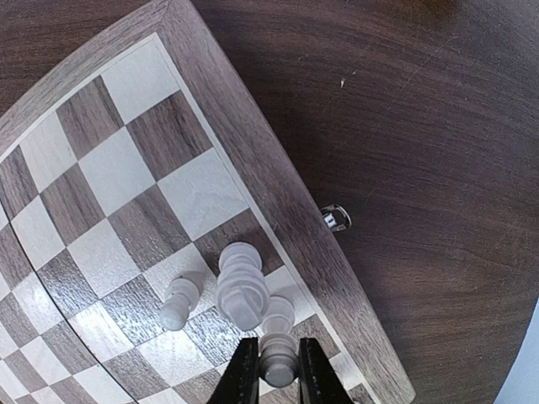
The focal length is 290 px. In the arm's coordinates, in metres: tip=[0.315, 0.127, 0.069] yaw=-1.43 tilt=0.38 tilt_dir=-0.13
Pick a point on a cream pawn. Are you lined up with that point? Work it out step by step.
Cream pawn: pixel (178, 303)
Where the gripper would land: (278, 352)
Error right in the image ≈ -0.037 m
Error up in the image ≈ 0.014 m
Image right, in the arm's axes = (cos(yaw), sin(yaw)) = (cos(-1.43), sin(-1.43)) = (0.140, -0.990)
Image up, in the arm's axes = (-sin(yaw), cos(yaw)) = (0.990, 0.140)
Move = error right × image right + error up × image up = -0.037 × (0.140, -0.990) + 0.014 × (0.990, 0.140) = (0.009, 0.039) m
Goal = tip + move = (0.315, 0.127) + (0.009, 0.039) = (0.324, 0.166) m
Length of the move = √(0.009² + 0.039²) = 0.040 m
Lined up (within 0.02 m)? 0.040 ≥ 0.02, so no
